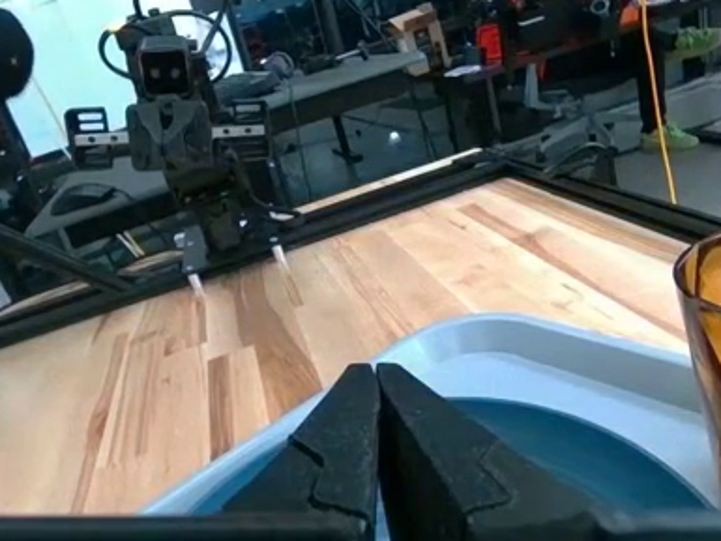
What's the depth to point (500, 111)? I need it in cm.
Around 385.6 cm.
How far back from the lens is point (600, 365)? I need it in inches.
Approximately 14.6 in.
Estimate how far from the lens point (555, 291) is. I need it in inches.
The depth is 19.5 in.
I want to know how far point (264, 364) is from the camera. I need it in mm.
Maybe 506 mm.
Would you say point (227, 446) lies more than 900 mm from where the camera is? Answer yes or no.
no
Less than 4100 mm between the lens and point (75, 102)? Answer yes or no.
yes
